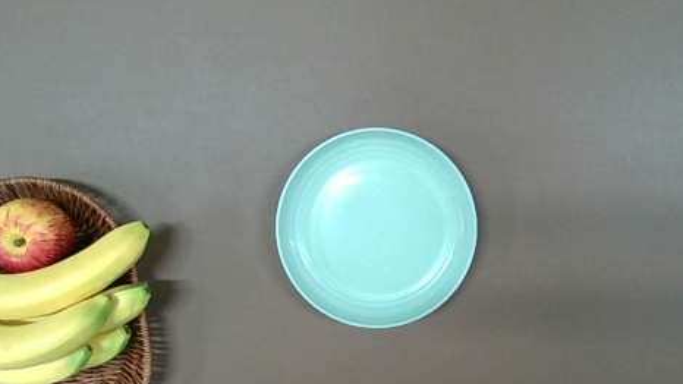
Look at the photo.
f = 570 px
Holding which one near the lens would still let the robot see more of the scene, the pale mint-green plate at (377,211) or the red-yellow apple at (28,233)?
The red-yellow apple.
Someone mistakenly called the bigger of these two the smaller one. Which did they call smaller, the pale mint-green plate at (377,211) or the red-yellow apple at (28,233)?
The pale mint-green plate.
